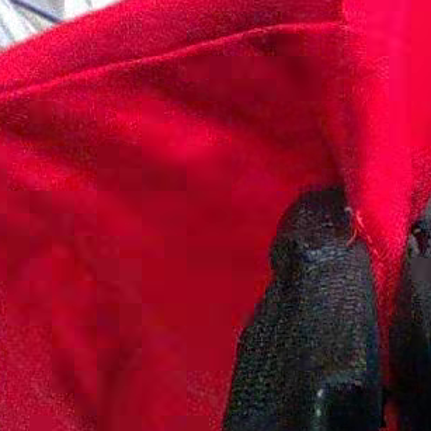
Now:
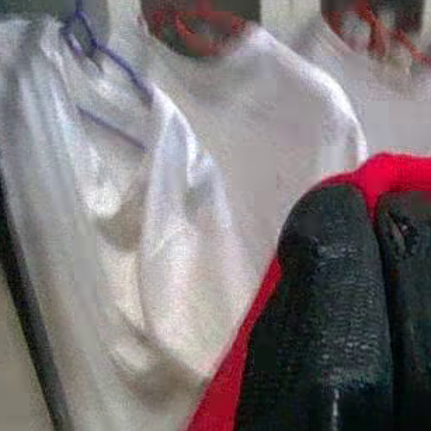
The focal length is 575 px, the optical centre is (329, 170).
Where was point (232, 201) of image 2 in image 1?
hidden
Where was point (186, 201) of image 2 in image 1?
hidden
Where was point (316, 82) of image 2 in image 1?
out of view
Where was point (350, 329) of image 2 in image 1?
on the gripper
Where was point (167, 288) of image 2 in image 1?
hidden
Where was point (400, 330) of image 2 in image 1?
on the gripper
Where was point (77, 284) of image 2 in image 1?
hidden
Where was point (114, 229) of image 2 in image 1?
hidden
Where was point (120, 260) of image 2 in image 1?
hidden
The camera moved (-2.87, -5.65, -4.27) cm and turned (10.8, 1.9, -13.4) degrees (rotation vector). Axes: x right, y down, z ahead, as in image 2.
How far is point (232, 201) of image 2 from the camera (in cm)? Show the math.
In image 1: hidden, so can't triangulate
Estimated depth: about 52.0 cm
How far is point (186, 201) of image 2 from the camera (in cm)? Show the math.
In image 1: hidden, so can't triangulate
Estimated depth: about 47.8 cm
